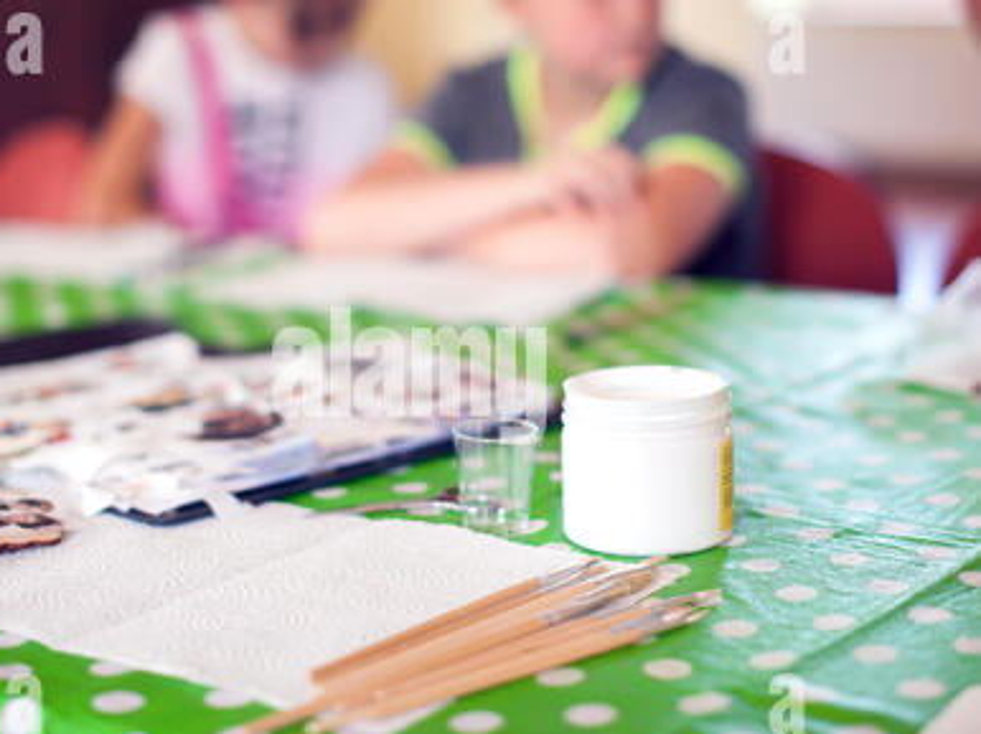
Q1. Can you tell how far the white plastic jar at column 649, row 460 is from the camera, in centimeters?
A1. About 101.6 centimeters.

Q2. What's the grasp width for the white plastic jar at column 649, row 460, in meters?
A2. About 0.077 meters.

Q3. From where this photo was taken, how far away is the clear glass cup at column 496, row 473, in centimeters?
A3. About 110.1 centimeters.

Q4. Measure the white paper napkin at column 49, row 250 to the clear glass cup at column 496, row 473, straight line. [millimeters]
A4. About 897 millimeters.

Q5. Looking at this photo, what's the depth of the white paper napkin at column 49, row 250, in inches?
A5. About 75.2 inches.

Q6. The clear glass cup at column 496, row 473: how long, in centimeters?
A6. About 5.7 centimeters.

